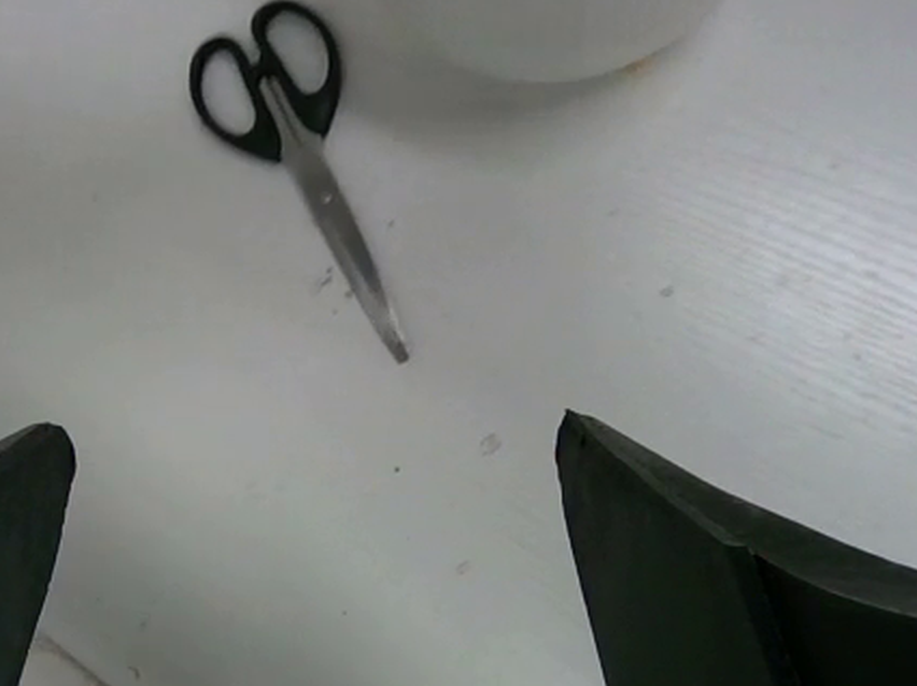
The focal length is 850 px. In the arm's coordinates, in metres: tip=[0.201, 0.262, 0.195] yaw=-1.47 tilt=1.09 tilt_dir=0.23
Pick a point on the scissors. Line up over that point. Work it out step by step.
Scissors: at (291, 123)
Going straight down, the gripper lands at: (448, 470)
Gap right in the picture ≈ -0.056 m
Gap up in the picture ≈ 0.139 m
Picture right, in the arm's axes = (cos(yaw), sin(yaw)) = (cos(-1.47), sin(-1.47)) = (0.101, -0.995)
Picture up, in the arm's axes = (-sin(yaw), cos(yaw)) = (0.995, 0.101)
Move = gap right × picture right + gap up × picture up = -0.056 × (0.101, -0.995) + 0.139 × (0.995, 0.101) = (0.133, 0.070) m
Target = tip + move = (0.201, 0.262) + (0.133, 0.070) = (0.334, 0.332) m
Length of the move = √(0.133² + 0.070²) = 0.150 m
Lined up to begin with (within 0.02 m)? 0.150 ≥ 0.02, so no
